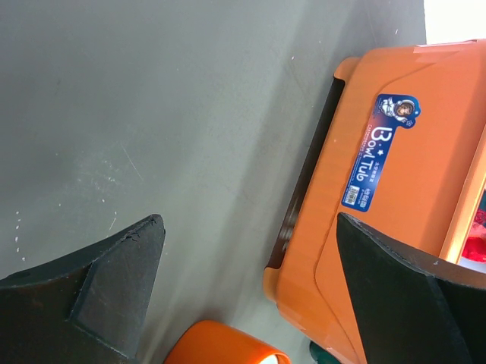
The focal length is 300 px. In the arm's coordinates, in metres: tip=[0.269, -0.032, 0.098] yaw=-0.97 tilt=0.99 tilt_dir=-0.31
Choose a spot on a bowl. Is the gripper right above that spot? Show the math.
Bowl: at (221, 350)
Where the gripper would land: (153, 184)
Offset right in the picture ≈ 0.017 m
Offset up in the picture ≈ -0.135 m
Picture right, in the arm's axes = (cos(yaw), sin(yaw)) = (cos(-0.97), sin(-0.97)) = (0.565, -0.825)
Picture up, in the arm's axes = (-sin(yaw), cos(yaw)) = (0.825, 0.565)
Move = offset right × picture right + offset up × picture up = 0.017 × (0.565, -0.825) + (-0.135) × (0.825, 0.565) = (-0.102, -0.090) m
Target = tip + move = (0.269, -0.032) + (-0.102, -0.090) = (0.167, -0.122) m
Length of the move = √((-0.102)² + (-0.090)²) = 0.136 m
Lined up (within 0.02 m)? 0.136 ≥ 0.02, so no
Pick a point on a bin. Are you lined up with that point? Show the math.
Bin: at (395, 227)
Where the gripper would land: (153, 184)
Offset right in the picture ≈ 0.159 m
Offset up in the picture ≈ -0.058 m
Picture right, in the arm's axes = (cos(yaw), sin(yaw)) = (cos(-0.97), sin(-0.97)) = (0.565, -0.825)
Picture up, in the arm's axes = (-sin(yaw), cos(yaw)) = (0.825, 0.565)
Move = offset right × picture right + offset up × picture up = 0.159 × (0.565, -0.825) + (-0.058) × (0.825, 0.565) = (0.042, -0.164) m
Target = tip + move = (0.269, -0.032) + (0.042, -0.164) = (0.311, -0.196) m
Length of the move = √(0.042² + (-0.164)²) = 0.169 m
Lined up (within 0.02 m)? 0.169 ≥ 0.02, so no
